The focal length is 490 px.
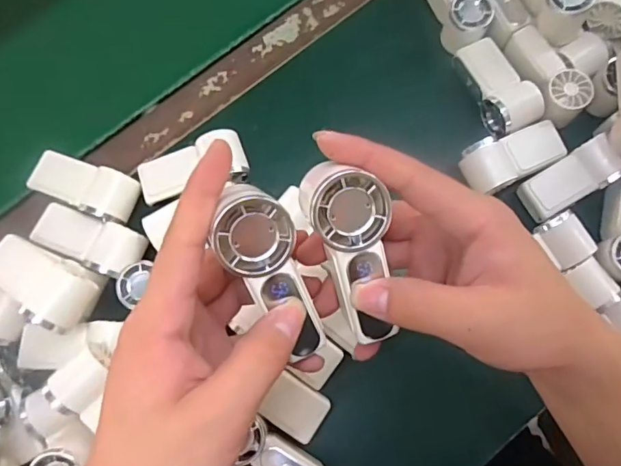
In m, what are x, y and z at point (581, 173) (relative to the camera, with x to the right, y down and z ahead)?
(0.236, -0.051, 0.414)

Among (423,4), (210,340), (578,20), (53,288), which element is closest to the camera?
(210,340)

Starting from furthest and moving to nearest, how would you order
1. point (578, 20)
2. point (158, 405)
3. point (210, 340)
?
1. point (578, 20)
2. point (210, 340)
3. point (158, 405)

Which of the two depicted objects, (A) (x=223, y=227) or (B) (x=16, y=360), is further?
(B) (x=16, y=360)

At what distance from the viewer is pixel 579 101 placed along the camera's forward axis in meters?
0.415

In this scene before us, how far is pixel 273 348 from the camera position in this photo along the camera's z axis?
0.231 metres

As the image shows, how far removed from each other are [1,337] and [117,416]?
0.248 metres

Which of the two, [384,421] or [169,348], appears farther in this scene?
[384,421]

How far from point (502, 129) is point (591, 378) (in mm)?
250

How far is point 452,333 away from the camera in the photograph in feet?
0.743

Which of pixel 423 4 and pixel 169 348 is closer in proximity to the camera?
pixel 169 348

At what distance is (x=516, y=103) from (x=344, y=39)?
180 millimetres

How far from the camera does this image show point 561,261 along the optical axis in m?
0.400

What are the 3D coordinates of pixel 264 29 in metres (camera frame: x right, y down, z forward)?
(-0.045, -0.202, 0.498)

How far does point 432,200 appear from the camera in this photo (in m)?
0.246

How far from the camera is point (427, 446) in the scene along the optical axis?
41.1 centimetres

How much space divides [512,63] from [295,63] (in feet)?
0.675

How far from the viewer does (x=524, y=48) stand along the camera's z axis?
43.5cm

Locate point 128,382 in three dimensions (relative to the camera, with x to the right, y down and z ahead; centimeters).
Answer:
(-8.2, 6.8, 22.2)

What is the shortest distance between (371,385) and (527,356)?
222 millimetres

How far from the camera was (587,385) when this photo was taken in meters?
0.259

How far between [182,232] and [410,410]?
0.292m

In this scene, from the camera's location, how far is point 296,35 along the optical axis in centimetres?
48.8
